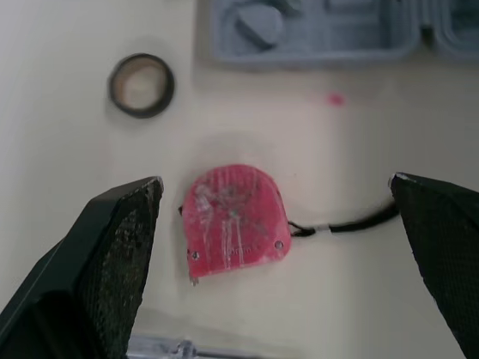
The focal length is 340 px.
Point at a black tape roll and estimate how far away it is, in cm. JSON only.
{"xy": [129, 66], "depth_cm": 21.2}
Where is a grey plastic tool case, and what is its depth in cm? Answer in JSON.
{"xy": [293, 6], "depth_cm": 19.5}
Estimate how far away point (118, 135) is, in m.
0.21
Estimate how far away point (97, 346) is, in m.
0.06
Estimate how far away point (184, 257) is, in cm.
18.6
